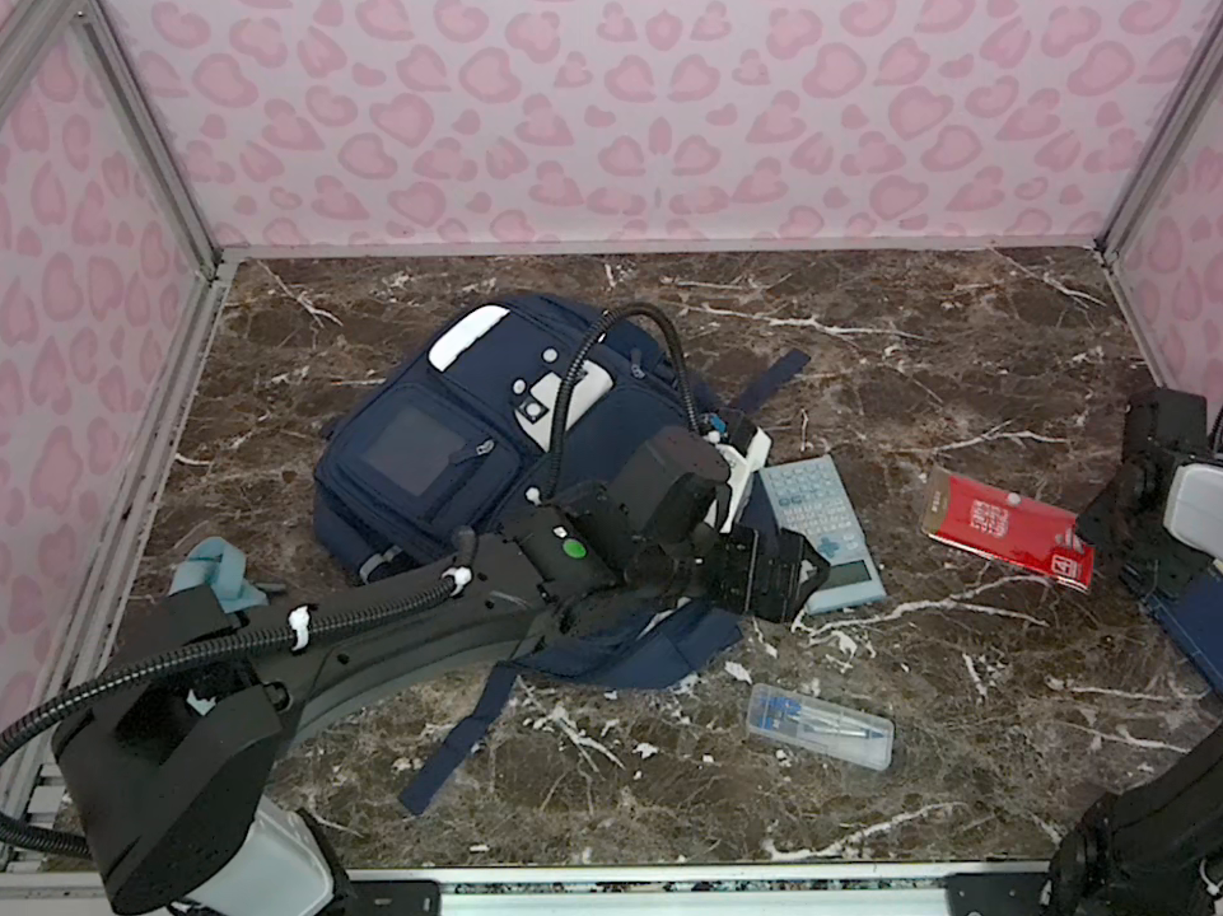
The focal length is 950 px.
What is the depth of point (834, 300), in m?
1.180
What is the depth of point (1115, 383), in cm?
109.1
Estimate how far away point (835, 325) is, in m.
1.159
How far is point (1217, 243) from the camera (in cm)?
108.6
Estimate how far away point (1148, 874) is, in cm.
62.3
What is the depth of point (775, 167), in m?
1.180
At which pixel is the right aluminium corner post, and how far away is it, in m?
(1196, 93), 1.060 m
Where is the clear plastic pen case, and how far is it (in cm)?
(826, 728), 84.0 cm
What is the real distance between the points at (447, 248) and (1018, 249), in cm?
74.8
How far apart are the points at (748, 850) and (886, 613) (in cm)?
25.4
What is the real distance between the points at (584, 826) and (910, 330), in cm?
66.1
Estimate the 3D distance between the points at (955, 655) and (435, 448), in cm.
54.2
